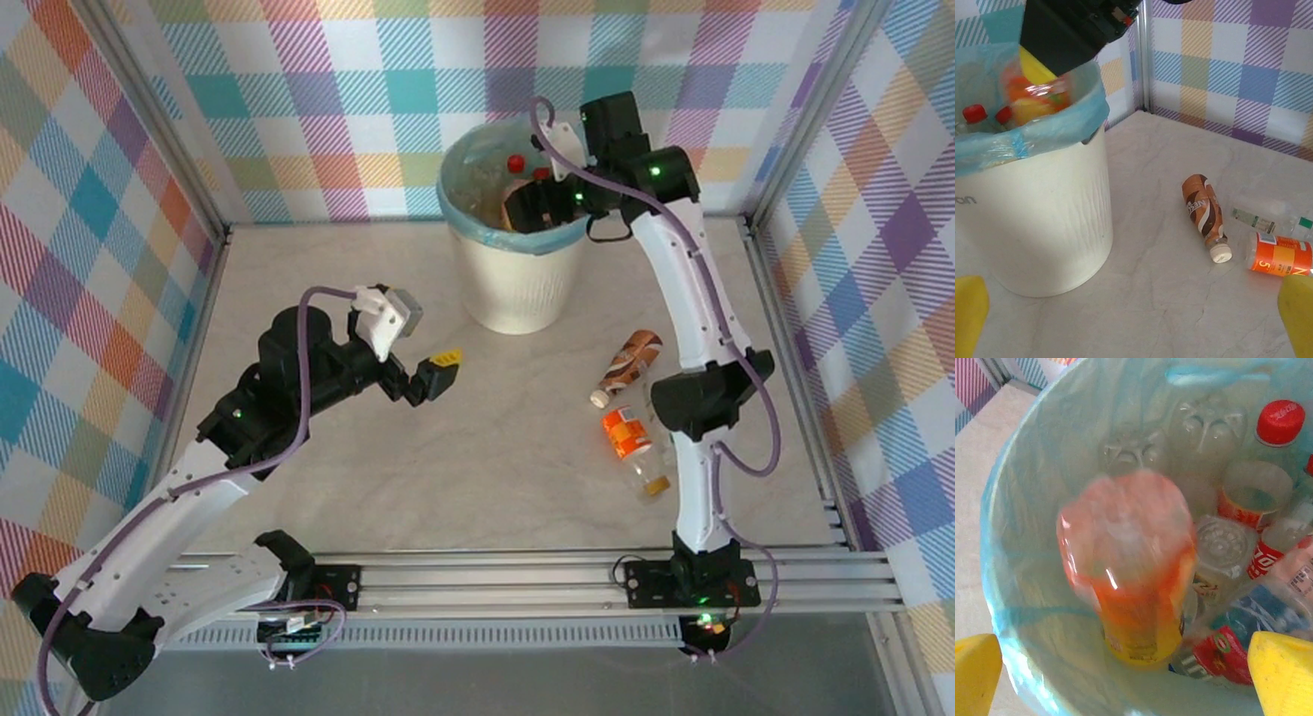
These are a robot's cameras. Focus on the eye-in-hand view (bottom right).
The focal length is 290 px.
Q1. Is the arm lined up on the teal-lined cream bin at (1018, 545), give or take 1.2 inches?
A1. no

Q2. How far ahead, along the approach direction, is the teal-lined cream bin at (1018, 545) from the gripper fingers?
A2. 76 millimeters

